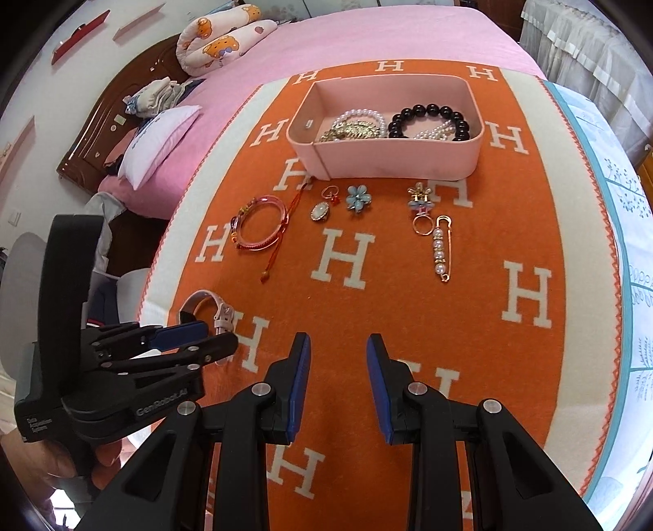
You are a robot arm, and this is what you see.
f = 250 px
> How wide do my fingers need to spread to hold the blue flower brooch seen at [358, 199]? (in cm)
About 2.1 cm.
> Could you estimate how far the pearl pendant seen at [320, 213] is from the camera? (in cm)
About 21.1 cm.
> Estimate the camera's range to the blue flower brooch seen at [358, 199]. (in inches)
About 7.8 in.
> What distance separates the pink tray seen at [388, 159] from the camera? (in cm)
About 18.6 cm.
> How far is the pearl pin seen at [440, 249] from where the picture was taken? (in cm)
About 17.2 cm.
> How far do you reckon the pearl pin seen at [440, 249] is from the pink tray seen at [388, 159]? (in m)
About 0.085 m.
